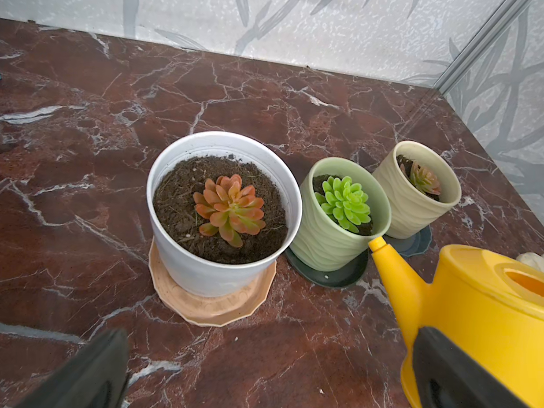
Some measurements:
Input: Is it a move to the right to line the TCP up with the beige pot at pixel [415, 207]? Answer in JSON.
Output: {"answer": true}
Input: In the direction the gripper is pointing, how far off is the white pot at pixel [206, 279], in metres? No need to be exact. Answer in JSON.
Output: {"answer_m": 0.11}
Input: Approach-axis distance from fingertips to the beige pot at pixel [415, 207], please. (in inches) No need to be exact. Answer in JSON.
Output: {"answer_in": 10}
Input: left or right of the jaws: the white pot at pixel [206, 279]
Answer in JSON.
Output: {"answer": "left"}
